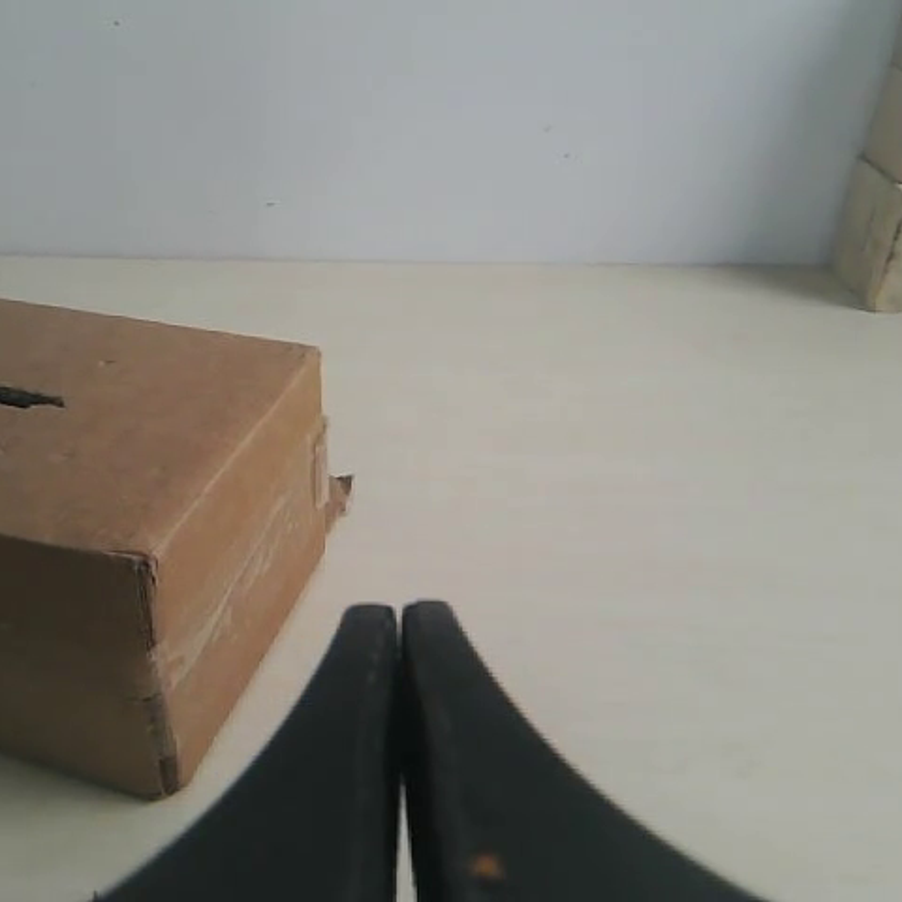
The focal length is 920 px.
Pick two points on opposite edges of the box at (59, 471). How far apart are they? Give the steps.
Actual size ≈ 16.5 cm
Edges: (17, 753), (84, 313)
Apparent size = √((84 - 17)² + (753 - 313)²) = 445 px
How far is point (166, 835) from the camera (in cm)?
29.6
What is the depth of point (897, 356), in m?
0.56
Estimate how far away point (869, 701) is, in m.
0.34
